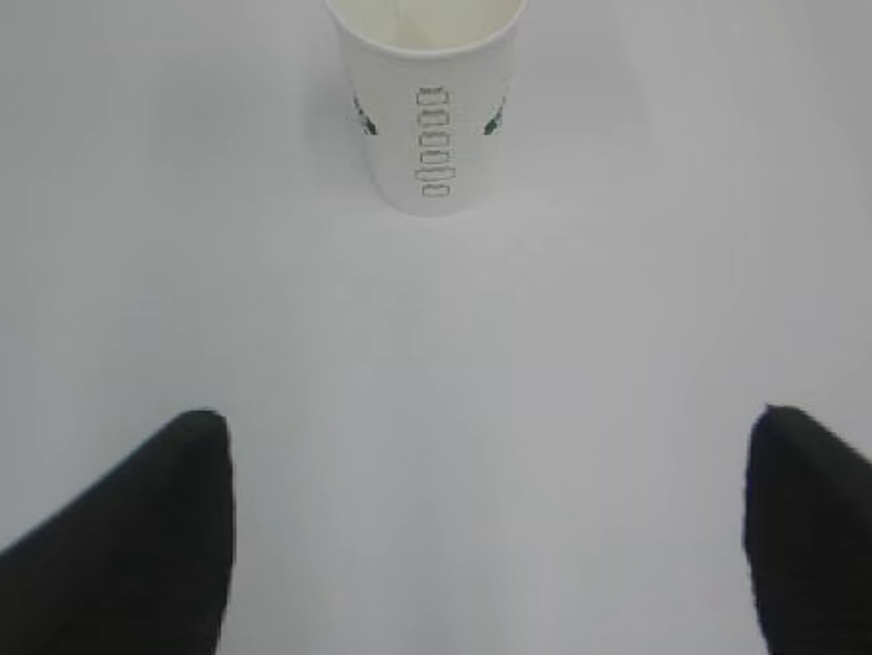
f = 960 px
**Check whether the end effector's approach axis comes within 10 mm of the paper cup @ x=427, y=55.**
No.

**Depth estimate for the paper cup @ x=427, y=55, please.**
It's roughly 351 mm from the lens.

